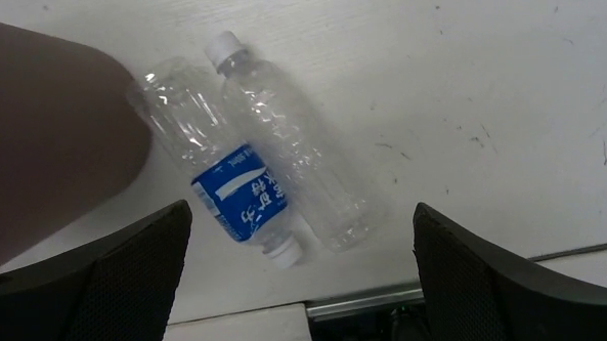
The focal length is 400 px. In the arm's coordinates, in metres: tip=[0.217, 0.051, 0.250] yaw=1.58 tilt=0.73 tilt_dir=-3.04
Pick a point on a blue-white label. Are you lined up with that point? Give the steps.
Blue-white label: at (239, 189)
Where the gripper would land, going straight down: (331, 144)
Error right in the picture ≈ -0.075 m
Error up in the picture ≈ -0.034 m
Picture right, in the arm's axes = (cos(yaw), sin(yaw)) = (cos(1.58), sin(1.58)) = (-0.009, 1.000)
Picture up, in the arm's axes = (-sin(yaw), cos(yaw)) = (-1.000, -0.009)
Move = error right × picture right + error up × picture up = -0.075 × (-0.009, 1.000) + (-0.034) × (-1.000, -0.009) = (0.035, -0.075) m
New position = tip + move = (0.217, 0.051) + (0.035, -0.075) = (0.252, -0.024) m
Distance to move = √(0.035² + (-0.075)²) = 0.083 m
Lined up (within 0.02 m)? 0.083 ≥ 0.02, so no
